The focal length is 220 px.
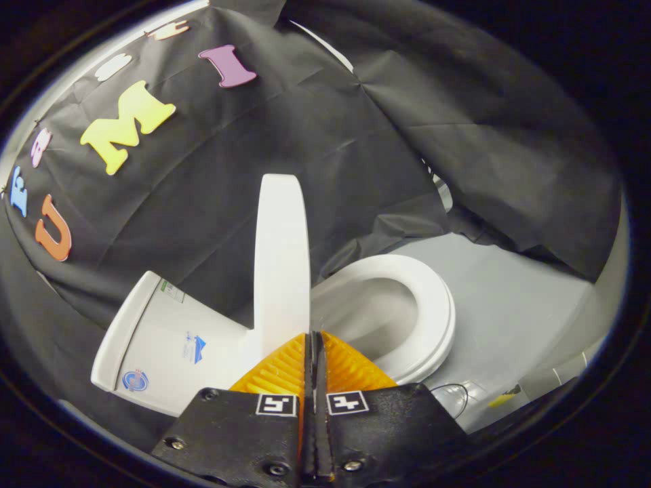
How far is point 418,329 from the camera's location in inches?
12.58

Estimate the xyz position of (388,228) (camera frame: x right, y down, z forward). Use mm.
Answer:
(336, -94, 1137)

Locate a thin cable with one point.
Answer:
[466, 398]

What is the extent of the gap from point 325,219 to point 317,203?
100mm

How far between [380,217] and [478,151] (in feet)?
2.230

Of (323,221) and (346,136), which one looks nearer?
(346,136)

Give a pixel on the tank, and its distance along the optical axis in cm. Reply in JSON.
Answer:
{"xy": [167, 346], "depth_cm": 29.3}

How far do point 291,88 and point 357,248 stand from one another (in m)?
0.987

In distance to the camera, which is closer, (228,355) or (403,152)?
(228,355)

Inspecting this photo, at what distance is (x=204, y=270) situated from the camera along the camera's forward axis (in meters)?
0.934

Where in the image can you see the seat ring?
(428, 311)

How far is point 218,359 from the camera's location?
37.5 centimetres

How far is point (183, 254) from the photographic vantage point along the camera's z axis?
85.0 cm

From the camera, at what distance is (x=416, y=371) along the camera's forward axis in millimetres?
266

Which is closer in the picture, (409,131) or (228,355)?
(228,355)

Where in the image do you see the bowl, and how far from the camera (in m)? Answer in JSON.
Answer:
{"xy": [371, 318], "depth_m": 0.513}

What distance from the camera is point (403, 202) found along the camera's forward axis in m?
1.061

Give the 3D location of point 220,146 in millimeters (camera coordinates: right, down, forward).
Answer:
(-420, -464, 729)

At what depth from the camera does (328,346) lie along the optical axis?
0.390 ft

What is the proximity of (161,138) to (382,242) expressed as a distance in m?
1.218

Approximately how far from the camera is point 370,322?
0.513m
